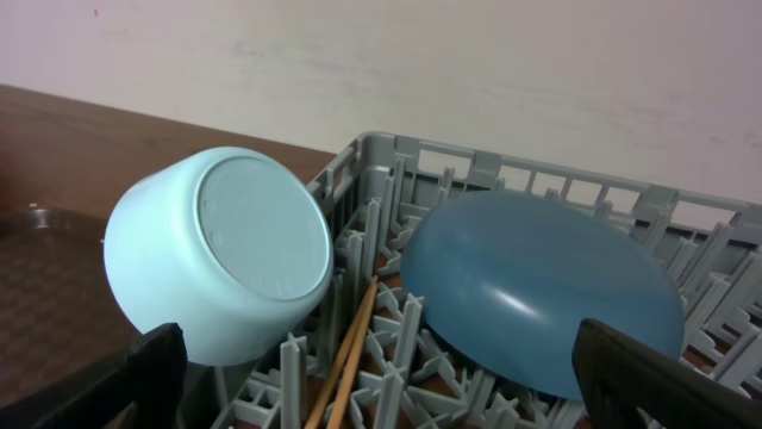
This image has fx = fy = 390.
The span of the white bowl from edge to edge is 11.0 centimeters.
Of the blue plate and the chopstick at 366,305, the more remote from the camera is the chopstick.
